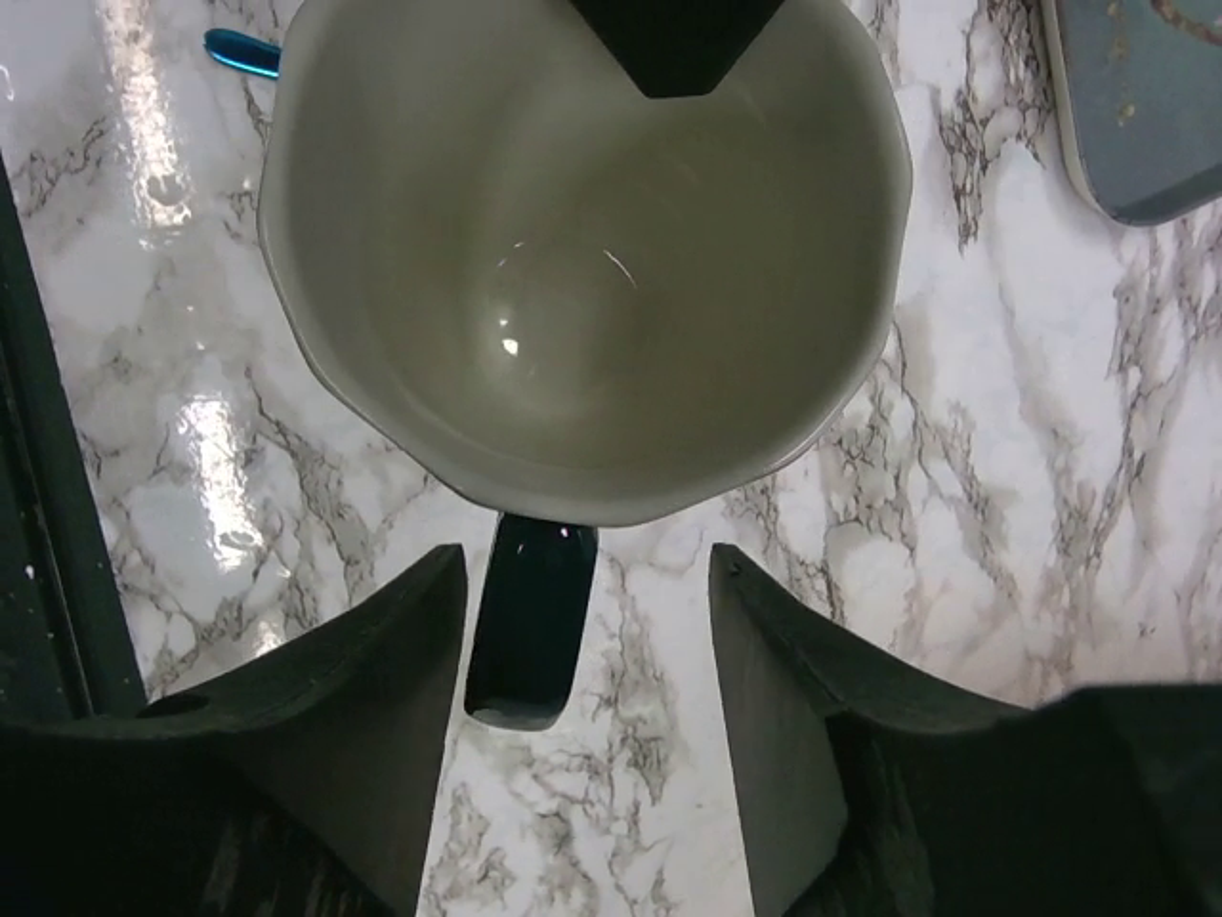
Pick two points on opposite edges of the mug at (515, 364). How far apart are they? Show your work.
Actual size ≈ 7.1 cm
Endpoints: (310, 364), (871, 364)
Size in pixels = 871 − 310 = 561 px
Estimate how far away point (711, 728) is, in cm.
37.5
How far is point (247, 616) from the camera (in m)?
0.298
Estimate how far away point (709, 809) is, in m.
0.387
